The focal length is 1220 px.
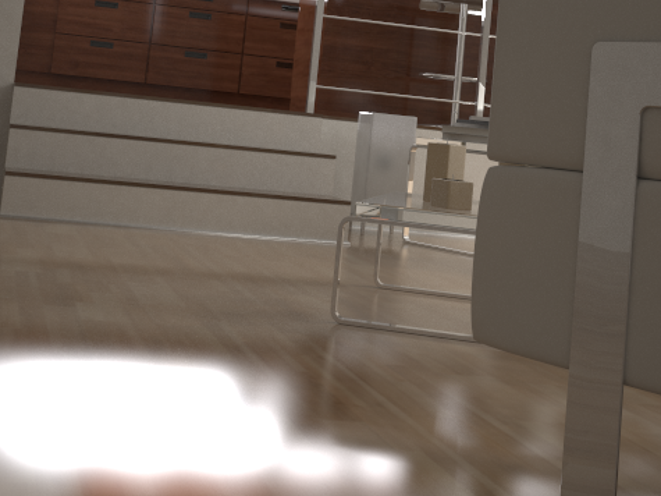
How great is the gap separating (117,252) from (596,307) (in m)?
2.37

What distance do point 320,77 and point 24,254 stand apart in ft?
11.2

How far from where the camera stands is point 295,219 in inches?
171

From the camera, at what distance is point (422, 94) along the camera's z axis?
655 cm

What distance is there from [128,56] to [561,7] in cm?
678

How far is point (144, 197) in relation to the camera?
4195 mm

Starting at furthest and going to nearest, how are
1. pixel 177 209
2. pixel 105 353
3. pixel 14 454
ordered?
pixel 177 209, pixel 105 353, pixel 14 454

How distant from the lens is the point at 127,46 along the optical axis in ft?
25.4

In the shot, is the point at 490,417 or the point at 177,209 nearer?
the point at 490,417

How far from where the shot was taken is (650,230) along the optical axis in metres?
1.16

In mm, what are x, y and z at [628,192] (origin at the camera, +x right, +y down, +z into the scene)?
(279, -52, 1169)

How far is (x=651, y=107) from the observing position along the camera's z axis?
115 centimetres

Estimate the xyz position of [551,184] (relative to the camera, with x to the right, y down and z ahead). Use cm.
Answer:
(22, -6, 124)

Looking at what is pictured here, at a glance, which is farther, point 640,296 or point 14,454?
point 14,454

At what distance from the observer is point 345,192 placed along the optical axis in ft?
16.9

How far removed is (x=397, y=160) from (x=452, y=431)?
316 centimetres

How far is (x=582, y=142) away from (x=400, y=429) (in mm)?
650

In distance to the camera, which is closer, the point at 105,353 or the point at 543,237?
the point at 543,237

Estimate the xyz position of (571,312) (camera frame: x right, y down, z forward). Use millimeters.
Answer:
(232, 59, 1227)

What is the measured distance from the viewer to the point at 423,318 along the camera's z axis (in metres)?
2.81

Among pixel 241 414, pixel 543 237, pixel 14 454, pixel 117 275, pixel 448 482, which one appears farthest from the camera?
pixel 117 275

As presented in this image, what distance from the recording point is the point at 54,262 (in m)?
3.07

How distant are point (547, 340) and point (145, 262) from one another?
214 cm
